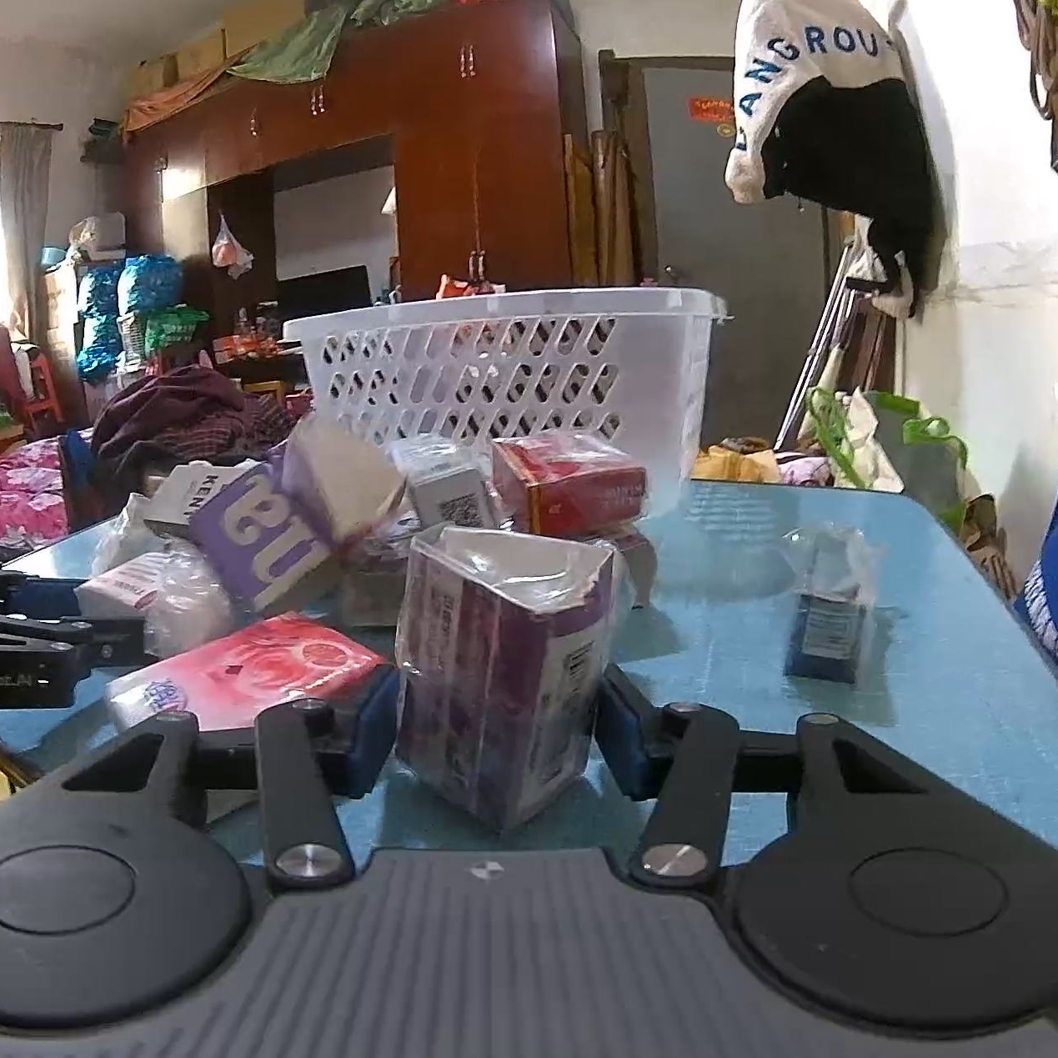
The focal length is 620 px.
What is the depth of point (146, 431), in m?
1.285
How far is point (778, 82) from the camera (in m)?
0.901
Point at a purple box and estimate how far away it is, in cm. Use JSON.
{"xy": [504, 667], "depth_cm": 10.8}
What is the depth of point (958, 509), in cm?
64.0
